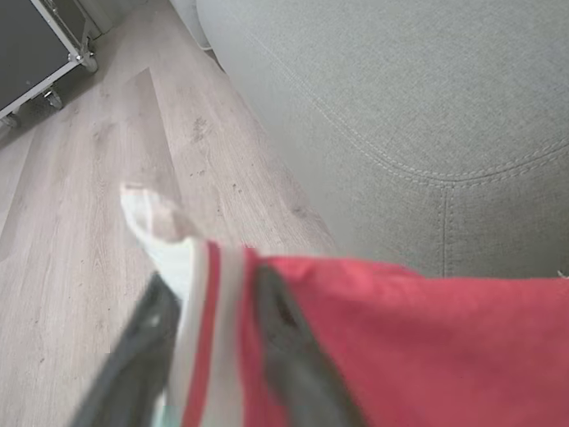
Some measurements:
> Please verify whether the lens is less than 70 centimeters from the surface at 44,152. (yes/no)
No.
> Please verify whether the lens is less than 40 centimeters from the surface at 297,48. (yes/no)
No.
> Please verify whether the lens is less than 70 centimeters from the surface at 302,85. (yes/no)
Yes.
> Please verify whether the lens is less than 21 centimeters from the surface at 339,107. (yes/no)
No.
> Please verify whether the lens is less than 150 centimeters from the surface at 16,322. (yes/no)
Yes.
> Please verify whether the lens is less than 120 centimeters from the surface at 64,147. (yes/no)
No.
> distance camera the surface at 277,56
57.4 centimeters.
